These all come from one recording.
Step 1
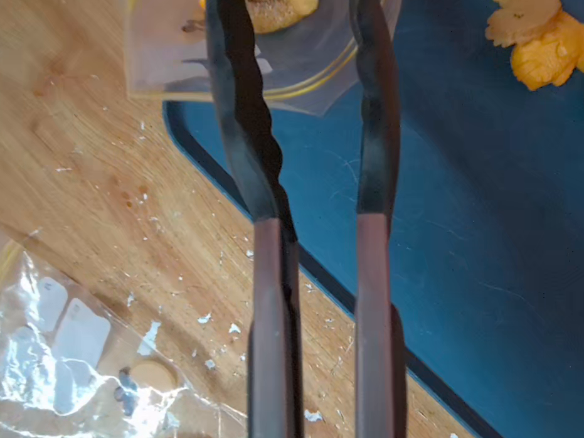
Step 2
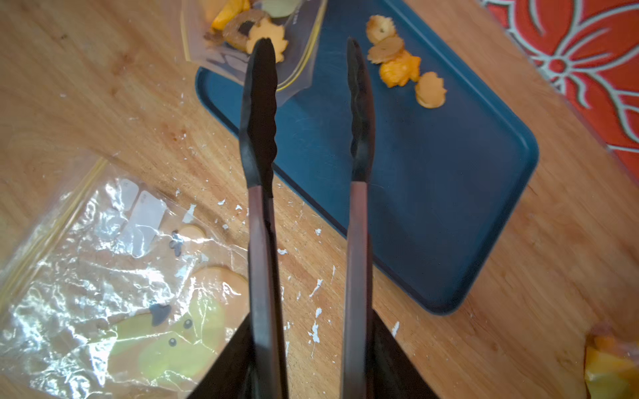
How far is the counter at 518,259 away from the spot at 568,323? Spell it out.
ten centimetres
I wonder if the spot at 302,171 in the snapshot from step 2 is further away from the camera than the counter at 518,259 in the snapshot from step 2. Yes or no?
no
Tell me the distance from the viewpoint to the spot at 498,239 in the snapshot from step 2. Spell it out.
twenty-eight centimetres
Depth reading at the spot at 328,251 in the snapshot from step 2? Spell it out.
twenty-five centimetres
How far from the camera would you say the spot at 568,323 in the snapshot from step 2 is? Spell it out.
thirty centimetres
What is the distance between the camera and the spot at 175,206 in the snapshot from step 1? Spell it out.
twenty-six centimetres
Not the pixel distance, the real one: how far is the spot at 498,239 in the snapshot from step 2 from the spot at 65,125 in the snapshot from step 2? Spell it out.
forty-nine centimetres
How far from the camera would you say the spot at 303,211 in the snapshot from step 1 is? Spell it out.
twenty-five centimetres
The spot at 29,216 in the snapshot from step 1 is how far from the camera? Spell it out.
twenty-seven centimetres
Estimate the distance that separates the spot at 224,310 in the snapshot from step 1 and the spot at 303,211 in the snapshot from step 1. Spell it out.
seven centimetres
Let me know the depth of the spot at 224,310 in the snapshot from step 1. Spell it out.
twenty-five centimetres
